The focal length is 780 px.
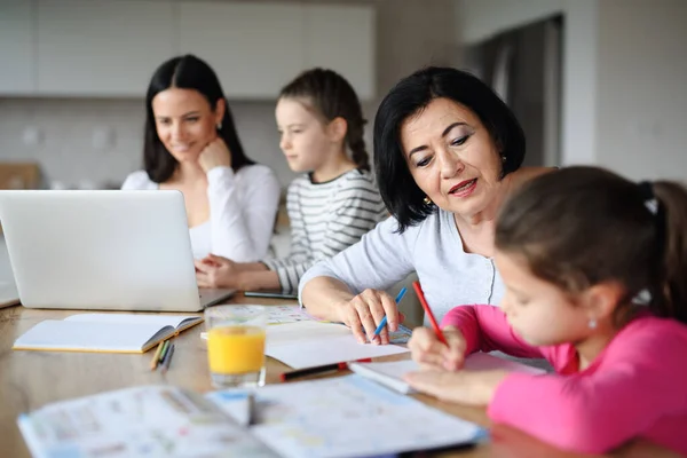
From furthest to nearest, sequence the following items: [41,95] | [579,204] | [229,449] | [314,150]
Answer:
[41,95]
[314,150]
[579,204]
[229,449]

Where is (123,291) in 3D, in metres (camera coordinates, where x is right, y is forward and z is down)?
(-0.44, 1.57, 0.12)

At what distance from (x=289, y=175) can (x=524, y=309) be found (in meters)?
4.03

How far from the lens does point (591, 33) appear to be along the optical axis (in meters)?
4.11

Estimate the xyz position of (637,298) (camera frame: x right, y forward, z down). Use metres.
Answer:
(0.35, 0.94, 0.08)

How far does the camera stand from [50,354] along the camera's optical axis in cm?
124

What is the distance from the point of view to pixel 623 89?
164 inches

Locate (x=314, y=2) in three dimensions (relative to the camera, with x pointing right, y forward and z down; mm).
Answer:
(-178, 4785, -1381)

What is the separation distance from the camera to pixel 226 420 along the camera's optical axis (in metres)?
0.78

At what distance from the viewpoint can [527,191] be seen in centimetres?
94

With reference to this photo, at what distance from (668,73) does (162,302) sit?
3561 millimetres

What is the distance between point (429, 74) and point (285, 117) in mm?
843

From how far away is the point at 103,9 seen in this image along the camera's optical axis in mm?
4293

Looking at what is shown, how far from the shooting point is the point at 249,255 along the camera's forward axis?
2352 millimetres

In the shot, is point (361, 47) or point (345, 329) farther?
point (361, 47)

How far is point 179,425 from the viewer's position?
772mm

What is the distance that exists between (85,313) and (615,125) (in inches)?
130

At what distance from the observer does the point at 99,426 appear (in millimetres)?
784

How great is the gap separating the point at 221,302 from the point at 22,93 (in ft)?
10.3

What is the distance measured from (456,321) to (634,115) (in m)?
3.37

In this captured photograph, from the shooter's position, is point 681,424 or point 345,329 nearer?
point 681,424

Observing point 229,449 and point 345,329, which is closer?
point 229,449

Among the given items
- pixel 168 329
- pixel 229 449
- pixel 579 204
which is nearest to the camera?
pixel 229 449
